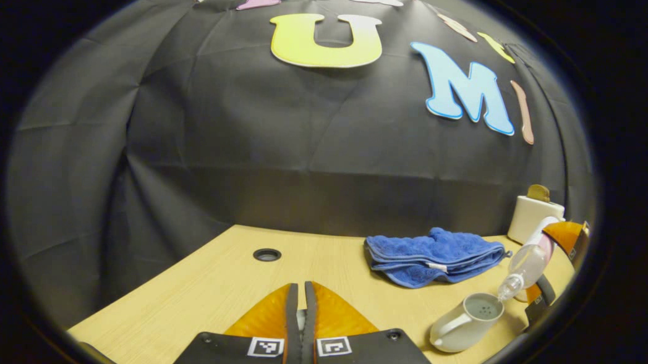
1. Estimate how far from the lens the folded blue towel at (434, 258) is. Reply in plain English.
The estimated depth of the folded blue towel at (434, 258) from the camera is 29.0 cm.
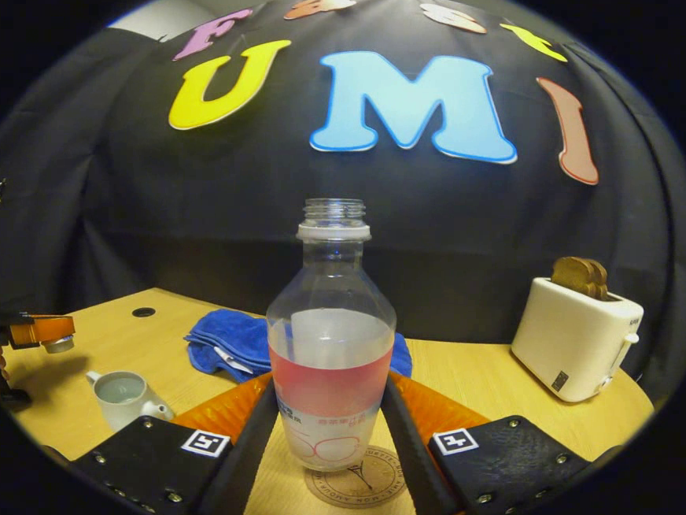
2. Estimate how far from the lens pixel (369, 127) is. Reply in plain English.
The estimated depth of pixel (369, 127) from the camera is 38.6 cm.
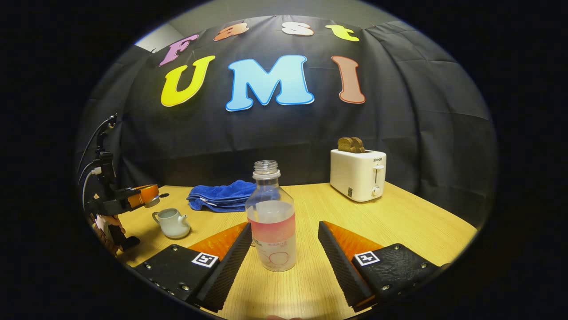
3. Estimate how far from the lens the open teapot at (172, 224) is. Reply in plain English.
The estimated depth of the open teapot at (172, 224) from the camera is 21.5 cm.
